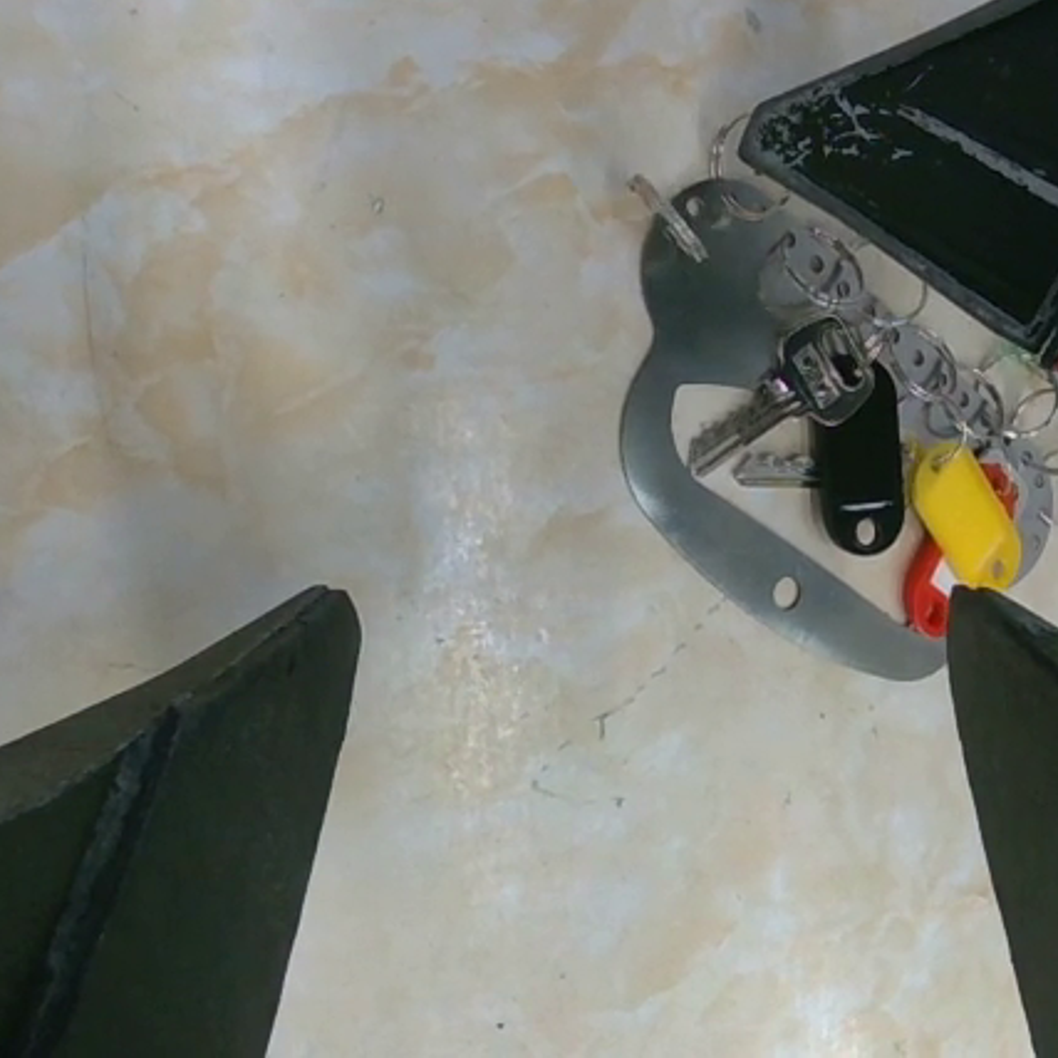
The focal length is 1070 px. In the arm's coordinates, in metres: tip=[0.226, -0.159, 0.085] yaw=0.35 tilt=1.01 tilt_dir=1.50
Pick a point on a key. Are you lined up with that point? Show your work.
Key: at (818, 382)
Spot straight below the gripper: (447, 564)
Offset right in the image ≈ 0.089 m
Offset up in the image ≈ 0.040 m
Image right, in the arm's axes = (cos(yaw), sin(yaw)) = (cos(0.35), sin(0.35)) = (0.939, 0.343)
Image up, in the arm's axes = (-sin(yaw), cos(yaw)) = (-0.343, 0.939)
Move = offset right * image right + offset up * image up = 0.089 * (0.939, 0.343) + 0.040 * (-0.343, 0.939) = (0.070, 0.068) m
Goal = tip + move = (0.226, -0.159) + (0.070, 0.068) = (0.296, -0.091) m
Length of the move = sqrt(0.070^2 + 0.068^2) = 0.098 m
Lined up (within 0.02 m)? 0.098 >= 0.02, so no
